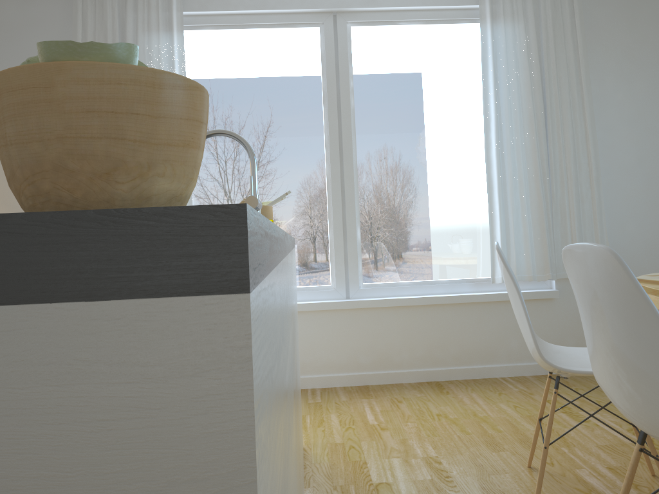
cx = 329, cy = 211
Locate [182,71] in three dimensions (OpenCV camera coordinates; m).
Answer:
(-0.95, -0.90, 3.67)

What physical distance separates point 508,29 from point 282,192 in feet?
5.99

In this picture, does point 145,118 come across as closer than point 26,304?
No

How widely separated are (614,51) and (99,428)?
169 inches

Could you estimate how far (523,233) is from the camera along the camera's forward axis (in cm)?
364

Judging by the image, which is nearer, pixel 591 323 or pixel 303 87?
pixel 591 323

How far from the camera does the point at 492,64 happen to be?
3728mm

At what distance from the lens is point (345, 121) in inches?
149

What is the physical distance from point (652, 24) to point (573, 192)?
4.32 feet

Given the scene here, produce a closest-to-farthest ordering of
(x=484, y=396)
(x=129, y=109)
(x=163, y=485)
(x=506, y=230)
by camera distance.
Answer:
(x=163, y=485), (x=129, y=109), (x=484, y=396), (x=506, y=230)

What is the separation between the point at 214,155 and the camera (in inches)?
148

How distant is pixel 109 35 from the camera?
142 inches

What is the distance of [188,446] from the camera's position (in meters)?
0.25

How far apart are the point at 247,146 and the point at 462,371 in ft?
9.74

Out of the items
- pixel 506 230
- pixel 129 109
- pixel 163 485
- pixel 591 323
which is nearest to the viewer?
pixel 163 485

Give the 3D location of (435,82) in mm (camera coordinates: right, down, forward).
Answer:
(719, -877, 3868)

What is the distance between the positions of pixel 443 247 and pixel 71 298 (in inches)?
145

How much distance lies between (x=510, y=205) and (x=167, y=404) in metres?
3.64

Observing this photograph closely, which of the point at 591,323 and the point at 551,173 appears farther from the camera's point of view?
the point at 551,173

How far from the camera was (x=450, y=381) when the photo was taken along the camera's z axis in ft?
11.9

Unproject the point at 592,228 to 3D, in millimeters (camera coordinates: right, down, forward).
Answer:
(1710, 114, 3705)

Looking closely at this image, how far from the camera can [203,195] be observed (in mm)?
3747

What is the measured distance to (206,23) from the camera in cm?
378
